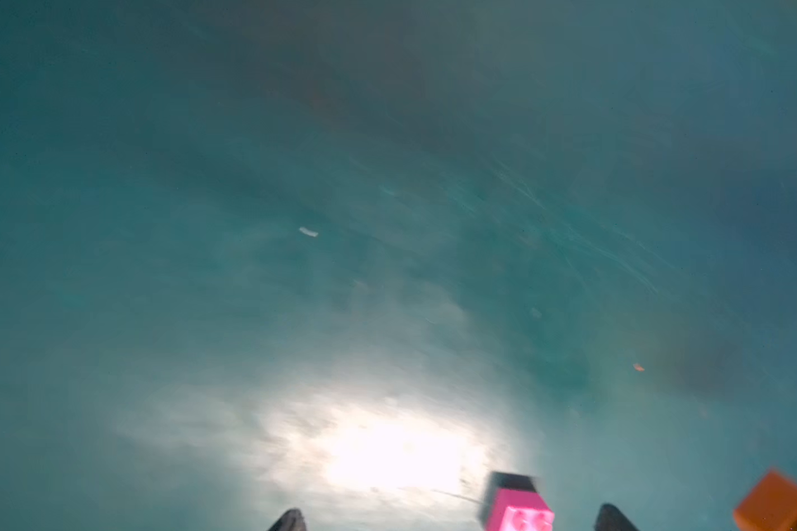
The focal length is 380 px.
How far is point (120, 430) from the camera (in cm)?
18.0
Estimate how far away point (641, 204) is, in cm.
23.4
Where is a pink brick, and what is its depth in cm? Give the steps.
Pixel: (521, 515)
Edges: (489, 518), (551, 530)
Size in the image = √((551 − 489)² + (530 − 518)²) = 63 px
Real size ≈ 4.0 cm
Distance = focal length × real size / size in the image = 380 × 4.0 / 63 = 24.1 cm
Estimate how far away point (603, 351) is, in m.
0.248
